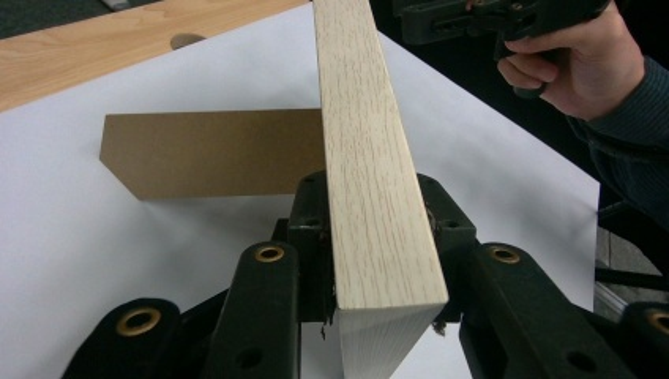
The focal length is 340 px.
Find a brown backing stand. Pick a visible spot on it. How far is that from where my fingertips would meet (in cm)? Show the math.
Where the fingertips would meet: pixel (365, 195), depth ≈ 11.2 cm
Brown backing stand: pixel (213, 150), depth ≈ 23.7 cm
Ahead = object depth − fingertip depth = 23.7 − 11.2 = 12.5 cm
Right of the fingertips ≈ -9.4 cm
Down from the fingertips ≈ -2.9 cm
Total distance = √(ahead² + right² + down²) = √(12.5² + (-9.4)² + (-2.9)²) = 15.9 cm
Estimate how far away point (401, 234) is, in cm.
7.0
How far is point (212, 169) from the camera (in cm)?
23.8
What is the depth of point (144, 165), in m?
0.236
